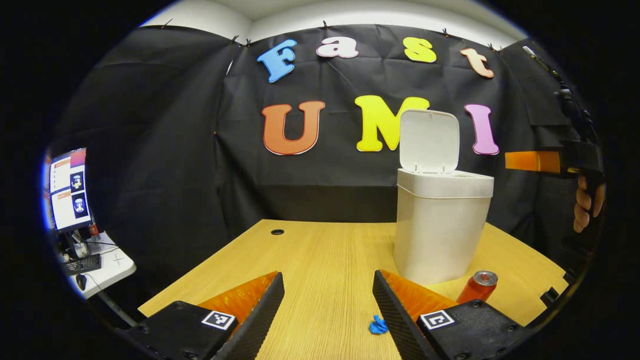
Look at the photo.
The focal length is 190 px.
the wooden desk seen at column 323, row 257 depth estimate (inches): 18.9
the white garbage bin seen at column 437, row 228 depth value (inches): 11.3
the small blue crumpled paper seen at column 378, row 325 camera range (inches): 8.0
